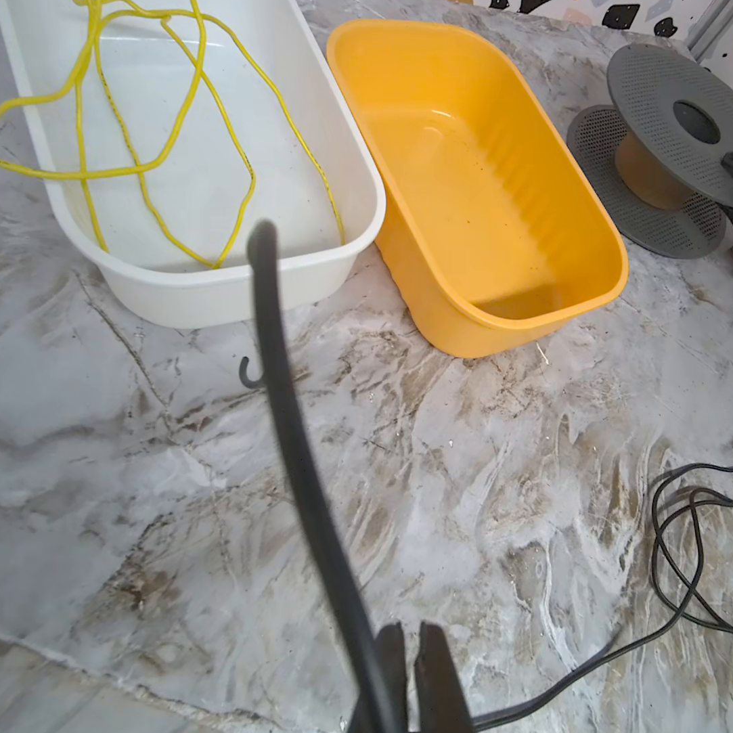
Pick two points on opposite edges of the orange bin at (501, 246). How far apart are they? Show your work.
Real size ≈ 24.8 cm
Edges: (388, 21), (544, 334)
Size in the image = √((544 − 388)² + (334 − 21)²) = 350 px
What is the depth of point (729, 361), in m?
0.428
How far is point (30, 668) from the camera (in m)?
0.192
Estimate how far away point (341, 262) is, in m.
0.253
